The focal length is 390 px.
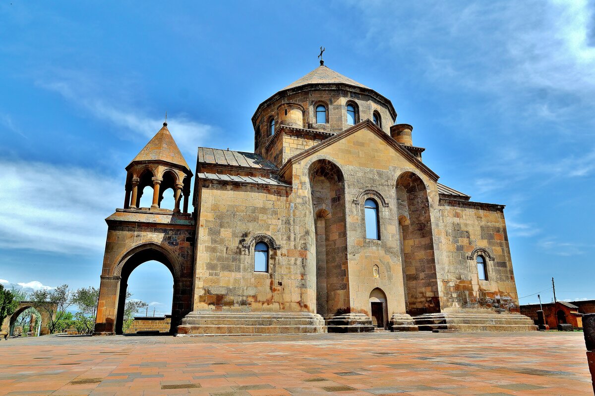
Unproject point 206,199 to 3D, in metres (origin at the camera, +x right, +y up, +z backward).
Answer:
(-3.30, -0.06, -14.04)

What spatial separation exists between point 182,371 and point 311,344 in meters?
4.20

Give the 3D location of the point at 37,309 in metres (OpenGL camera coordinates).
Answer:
(-20.04, -8.63, -29.88)

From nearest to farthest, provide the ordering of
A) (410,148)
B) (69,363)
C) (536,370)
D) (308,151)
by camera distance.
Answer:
(536,370), (69,363), (308,151), (410,148)

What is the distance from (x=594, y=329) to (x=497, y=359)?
361cm

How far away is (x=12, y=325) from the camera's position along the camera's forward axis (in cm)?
2802

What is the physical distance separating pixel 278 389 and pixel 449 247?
594 inches

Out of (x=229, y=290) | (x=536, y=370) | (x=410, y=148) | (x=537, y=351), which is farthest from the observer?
(x=410, y=148)

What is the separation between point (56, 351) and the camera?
23.8 ft

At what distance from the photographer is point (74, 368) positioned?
4.68 meters

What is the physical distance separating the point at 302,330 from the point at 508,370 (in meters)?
9.49

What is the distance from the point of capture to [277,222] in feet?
48.0

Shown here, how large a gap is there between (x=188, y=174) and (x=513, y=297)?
1631 cm

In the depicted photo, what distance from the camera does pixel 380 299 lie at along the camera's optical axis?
1502 centimetres

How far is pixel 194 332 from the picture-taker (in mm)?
12211

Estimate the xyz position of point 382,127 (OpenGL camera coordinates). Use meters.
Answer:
(4.50, 3.76, -20.58)

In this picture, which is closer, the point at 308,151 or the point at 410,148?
the point at 308,151

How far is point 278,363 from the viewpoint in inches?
195

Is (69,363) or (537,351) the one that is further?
(537,351)

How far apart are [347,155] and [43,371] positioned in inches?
532

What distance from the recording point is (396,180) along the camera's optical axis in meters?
17.0

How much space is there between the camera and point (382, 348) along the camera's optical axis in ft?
23.4

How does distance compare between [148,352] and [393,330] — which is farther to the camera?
[393,330]
